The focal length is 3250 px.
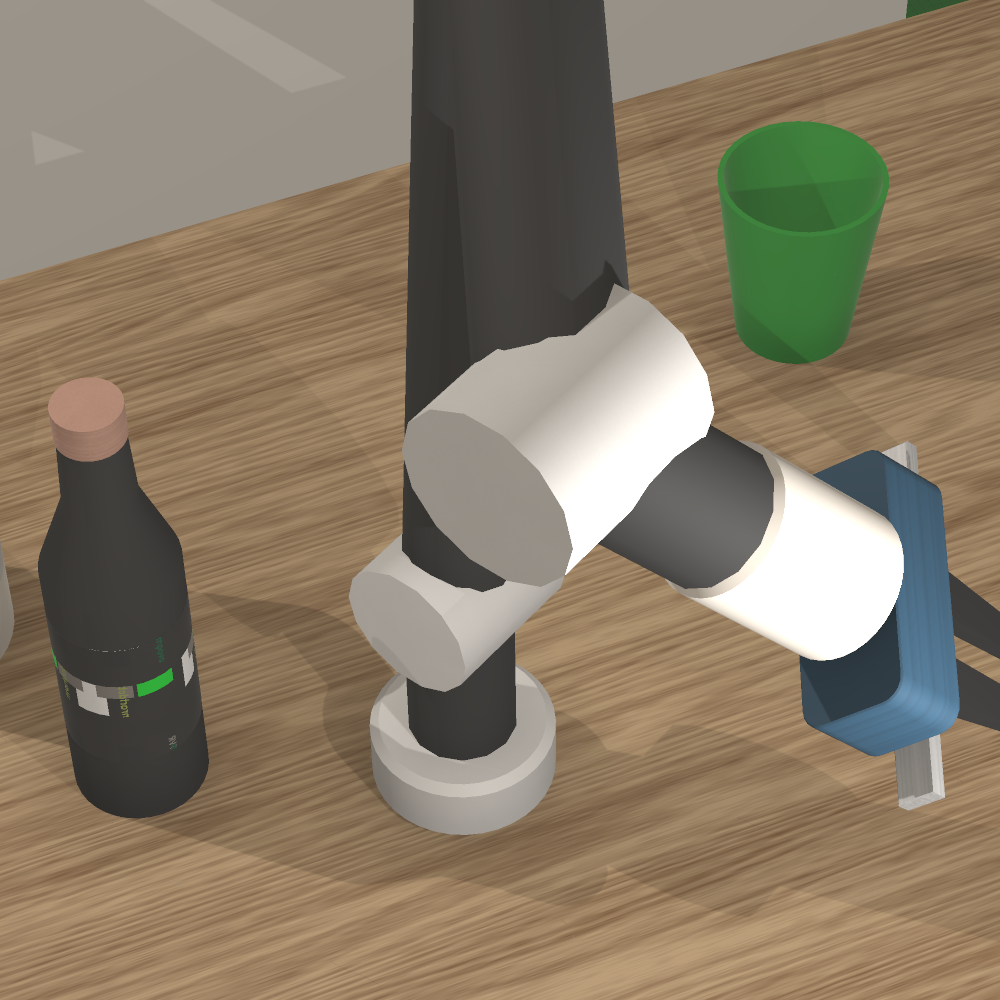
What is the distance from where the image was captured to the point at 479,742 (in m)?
1.399

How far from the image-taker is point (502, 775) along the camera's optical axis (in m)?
1.400

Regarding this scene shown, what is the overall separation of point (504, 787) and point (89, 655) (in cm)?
18.9

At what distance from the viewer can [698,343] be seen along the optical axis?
5.332ft

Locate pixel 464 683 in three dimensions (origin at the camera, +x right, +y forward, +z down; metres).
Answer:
(-0.015, 1.367, 0.077)

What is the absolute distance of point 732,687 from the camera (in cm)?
147.6

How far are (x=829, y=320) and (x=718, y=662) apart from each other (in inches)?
8.00

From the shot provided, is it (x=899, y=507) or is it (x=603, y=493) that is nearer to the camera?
(x=603, y=493)

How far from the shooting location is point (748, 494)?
3.159 ft

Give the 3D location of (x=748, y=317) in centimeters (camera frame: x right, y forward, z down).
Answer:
(12.2, 160.2, -9.0)

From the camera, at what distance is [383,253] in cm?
167.2

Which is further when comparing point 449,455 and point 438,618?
point 438,618

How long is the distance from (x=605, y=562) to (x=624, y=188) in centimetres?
26.1

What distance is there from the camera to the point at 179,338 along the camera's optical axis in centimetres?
163.2

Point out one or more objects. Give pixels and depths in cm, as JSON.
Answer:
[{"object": "bottle", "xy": [118, 617], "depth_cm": 133.1}]

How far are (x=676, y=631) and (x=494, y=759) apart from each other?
0.135m

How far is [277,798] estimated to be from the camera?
1.437 meters

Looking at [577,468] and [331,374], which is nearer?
[577,468]
